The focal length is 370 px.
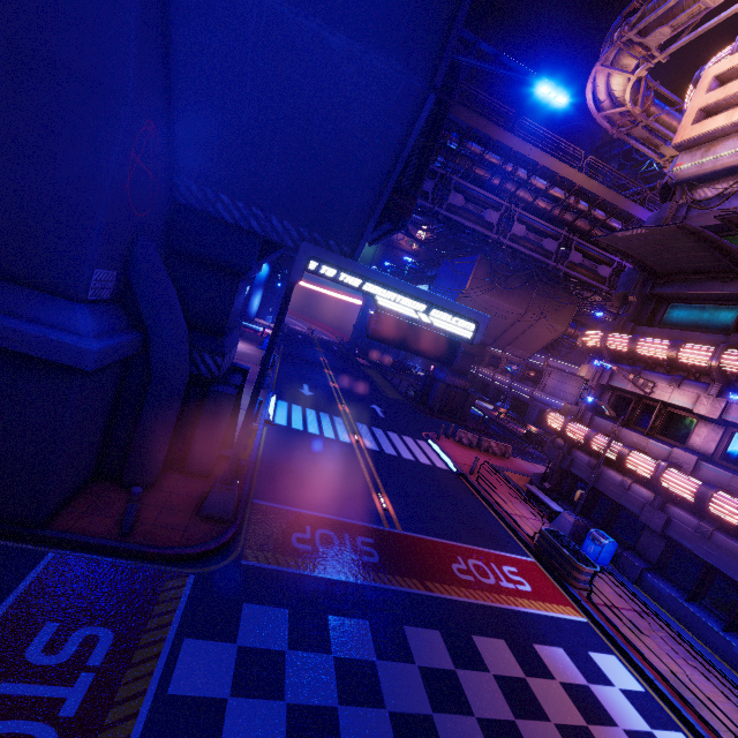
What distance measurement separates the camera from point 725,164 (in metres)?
14.9

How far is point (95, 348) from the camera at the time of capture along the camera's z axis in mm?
6594

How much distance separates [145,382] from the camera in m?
9.09

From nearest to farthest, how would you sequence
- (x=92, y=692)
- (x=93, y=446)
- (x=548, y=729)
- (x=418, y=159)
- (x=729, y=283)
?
(x=92, y=692) → (x=548, y=729) → (x=93, y=446) → (x=418, y=159) → (x=729, y=283)

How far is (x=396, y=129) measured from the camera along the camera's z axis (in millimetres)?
7785

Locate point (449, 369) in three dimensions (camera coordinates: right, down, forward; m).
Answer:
(7.48, 0.05, 34.44)

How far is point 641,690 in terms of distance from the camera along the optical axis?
916 cm

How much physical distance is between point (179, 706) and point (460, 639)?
6058mm

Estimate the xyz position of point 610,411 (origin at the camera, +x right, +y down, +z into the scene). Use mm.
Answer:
(10086, 1757, 15406)

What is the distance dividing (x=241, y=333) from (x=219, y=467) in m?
28.0

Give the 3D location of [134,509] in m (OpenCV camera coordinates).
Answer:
(-4.95, 2.95, 7.78)

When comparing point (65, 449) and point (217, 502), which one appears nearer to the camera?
point (65, 449)

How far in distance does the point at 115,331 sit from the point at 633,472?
18.8 metres

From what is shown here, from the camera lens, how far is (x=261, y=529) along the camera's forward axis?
32.5 ft

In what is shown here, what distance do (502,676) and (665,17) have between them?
2800 centimetres

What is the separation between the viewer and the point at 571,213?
85.3 ft

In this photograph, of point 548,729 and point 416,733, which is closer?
point 416,733

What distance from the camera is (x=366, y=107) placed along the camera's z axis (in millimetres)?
7520

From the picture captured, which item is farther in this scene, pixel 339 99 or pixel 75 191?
pixel 339 99

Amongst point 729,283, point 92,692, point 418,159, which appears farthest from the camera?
point 729,283

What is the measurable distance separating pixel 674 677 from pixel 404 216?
560 inches

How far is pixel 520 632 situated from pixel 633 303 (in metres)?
15.8

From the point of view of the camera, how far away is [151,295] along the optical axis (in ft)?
27.9
